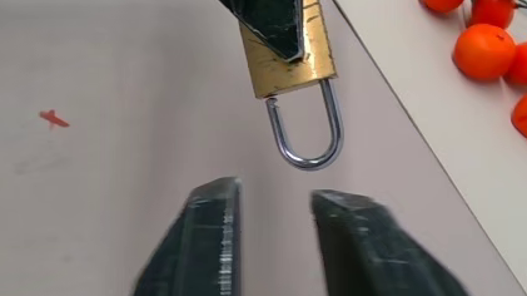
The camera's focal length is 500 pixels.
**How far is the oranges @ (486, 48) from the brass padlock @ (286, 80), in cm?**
27.8 cm

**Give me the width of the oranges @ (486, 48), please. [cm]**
4.0 cm

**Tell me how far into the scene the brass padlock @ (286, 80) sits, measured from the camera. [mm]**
130 mm

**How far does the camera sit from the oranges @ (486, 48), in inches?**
13.7 in

